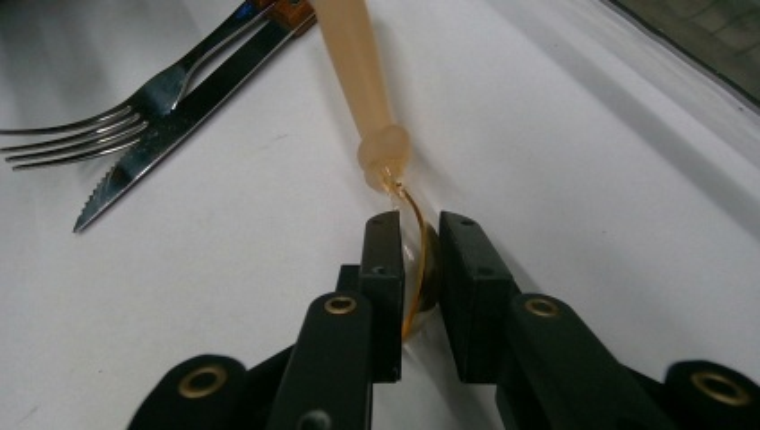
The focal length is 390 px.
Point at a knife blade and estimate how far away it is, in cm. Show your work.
Position in the image: (178, 124)
Edge pixels: (77, 217), (283, 27)
Size in the image = sqrt((283 - 77)^2 + (217 - 27)^2) = 280 px
True size: about 10.4 cm
Depth = focal length * true size / size in the image = 390 * 10.4 / 280 = 14.5 cm
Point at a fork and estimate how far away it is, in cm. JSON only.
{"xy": [110, 129], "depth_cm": 15.2}
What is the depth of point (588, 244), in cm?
10.9
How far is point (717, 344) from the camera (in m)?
0.094
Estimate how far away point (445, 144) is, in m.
0.128
